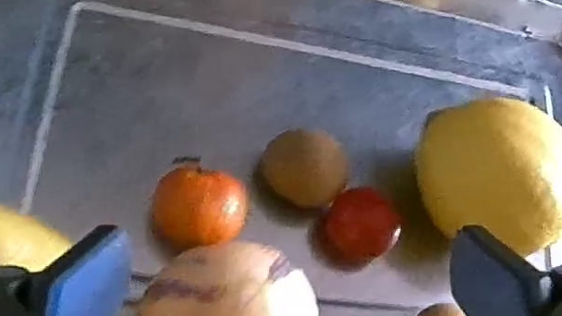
Question: Is the cherry tomato at column 359, row 226 narrow enough to fit between fingers with a 0.04 m opening?
Answer: yes

Question: Moving the cherry tomato at column 359, row 226 toward the lemon: is that a move to the left or to the right in this view?
Answer: right

Question: Answer down or up: on screen, which way is the cherry tomato at column 359, row 226 from the lemon?
Answer: down

